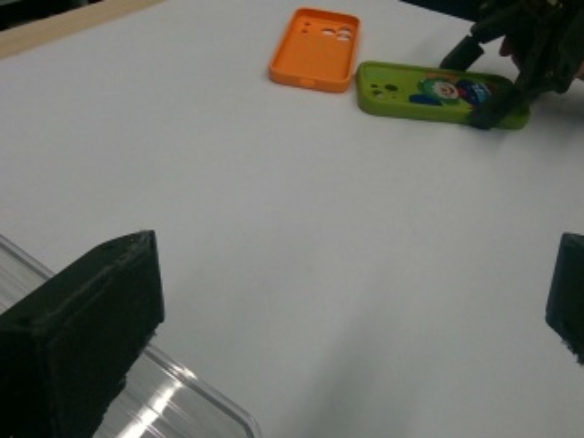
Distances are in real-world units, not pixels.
Query: how far away is pixel 241,300 from pixel 128,79
Round it.
Result: 9 inches.
Query: how far away is pixel 177,285 from pixel 145,389
Round it.
Result: 2 inches.
Query: how far away is pixel 369,353 from pixel 188,187
Round it.
Result: 6 inches.
Query: what is distance of pixel 369,353 to the camera
Round it.
Result: 8 inches.
Query: Tell me the distance from the viewpoint to pixel 177,285. Round it.
Result: 8 inches.
Query: Tell me if pixel 241,300 is nearer to the camera than 5 inches. Answer yes or no.
Result: No.
Query: What's the camera's distance to pixel 145,389? Round it.
Result: 7 inches.
Query: camera to pixel 188,187 distance pls
Round it.
Result: 10 inches.
